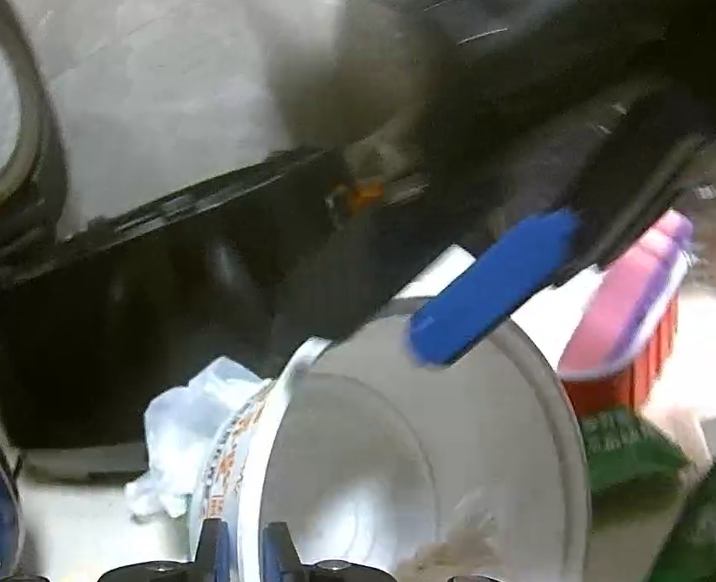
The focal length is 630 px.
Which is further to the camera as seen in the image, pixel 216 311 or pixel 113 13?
pixel 113 13

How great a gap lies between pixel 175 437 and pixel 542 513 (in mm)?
182

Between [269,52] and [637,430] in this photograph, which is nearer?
[637,430]

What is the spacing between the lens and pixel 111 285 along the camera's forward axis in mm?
343

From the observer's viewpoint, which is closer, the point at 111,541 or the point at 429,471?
the point at 429,471

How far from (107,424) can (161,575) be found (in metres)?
0.320

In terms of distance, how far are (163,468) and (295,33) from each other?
0.528 metres

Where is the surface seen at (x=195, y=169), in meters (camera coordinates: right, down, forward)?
(-0.167, -0.131, 0.643)

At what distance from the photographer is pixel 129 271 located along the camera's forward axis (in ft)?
1.113

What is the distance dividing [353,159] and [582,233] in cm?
49.0

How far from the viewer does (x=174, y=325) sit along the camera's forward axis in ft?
1.148

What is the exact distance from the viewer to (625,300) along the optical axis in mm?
314

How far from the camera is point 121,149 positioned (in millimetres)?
651

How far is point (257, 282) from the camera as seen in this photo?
363 millimetres

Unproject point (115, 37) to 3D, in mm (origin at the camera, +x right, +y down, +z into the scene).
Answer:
(-245, -281, 605)

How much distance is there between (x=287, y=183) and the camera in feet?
1.246

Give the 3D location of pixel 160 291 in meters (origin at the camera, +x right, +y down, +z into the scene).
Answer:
(-0.110, -0.001, 0.344)

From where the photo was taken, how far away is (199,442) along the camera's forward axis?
0.294 m

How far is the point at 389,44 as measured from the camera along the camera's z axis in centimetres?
75.1

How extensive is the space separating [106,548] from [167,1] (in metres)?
0.524

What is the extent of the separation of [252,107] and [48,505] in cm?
41.9

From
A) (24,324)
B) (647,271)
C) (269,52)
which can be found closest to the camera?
(647,271)

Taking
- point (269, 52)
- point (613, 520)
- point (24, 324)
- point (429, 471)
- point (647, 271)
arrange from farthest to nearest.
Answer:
point (269, 52), point (24, 324), point (647, 271), point (613, 520), point (429, 471)
